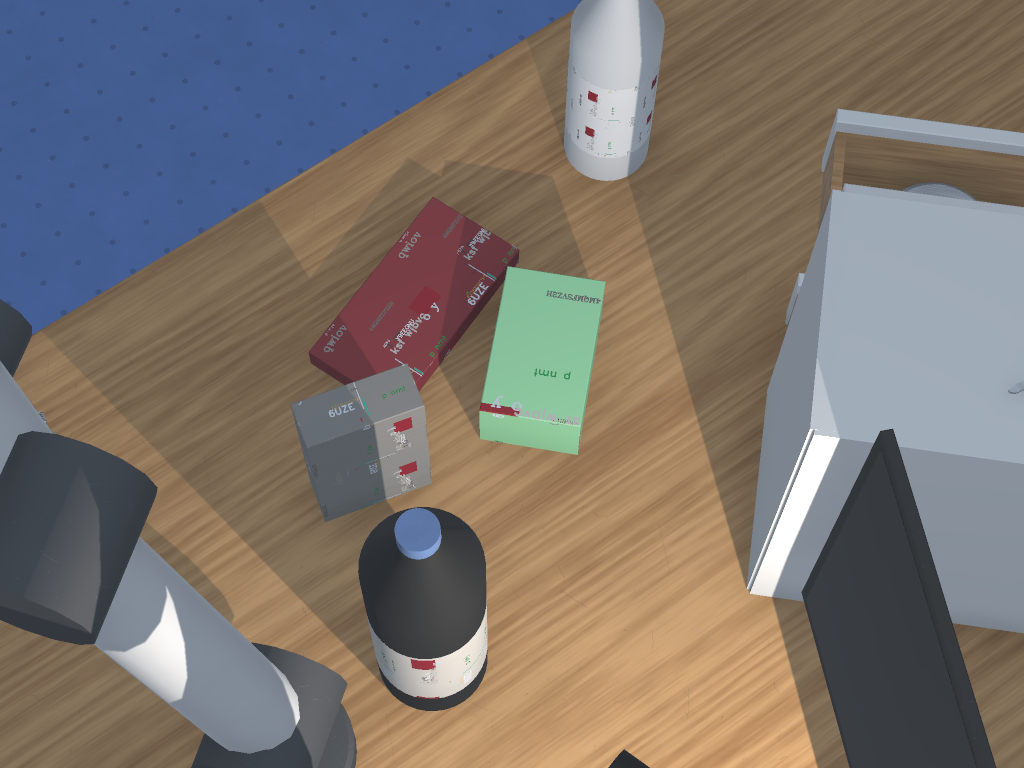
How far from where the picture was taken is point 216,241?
1676mm

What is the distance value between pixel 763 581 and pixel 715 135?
432mm

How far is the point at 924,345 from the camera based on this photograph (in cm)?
126.0

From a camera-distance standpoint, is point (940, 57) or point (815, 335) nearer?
point (815, 335)

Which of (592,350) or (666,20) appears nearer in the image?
(592,350)

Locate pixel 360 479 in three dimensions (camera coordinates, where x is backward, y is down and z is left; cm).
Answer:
(-151.8, 7.6, 12.0)

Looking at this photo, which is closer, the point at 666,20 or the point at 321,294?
the point at 321,294

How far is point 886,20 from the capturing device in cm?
177.2

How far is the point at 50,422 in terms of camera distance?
160.7 centimetres

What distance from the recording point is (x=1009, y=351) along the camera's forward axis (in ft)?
4.128

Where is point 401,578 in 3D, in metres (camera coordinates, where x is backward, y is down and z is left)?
(-1.272, 0.129, 0.074)

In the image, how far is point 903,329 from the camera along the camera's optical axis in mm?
1264

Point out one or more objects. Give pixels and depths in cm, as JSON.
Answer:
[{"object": "box", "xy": [541, 360], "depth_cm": 156.3}]

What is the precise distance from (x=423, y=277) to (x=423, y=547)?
0.444 m

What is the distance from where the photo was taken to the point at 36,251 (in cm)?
248.4

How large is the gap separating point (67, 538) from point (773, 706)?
66.4 centimetres

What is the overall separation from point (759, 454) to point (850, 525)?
1.171 ft

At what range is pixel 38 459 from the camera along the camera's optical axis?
107.6 centimetres
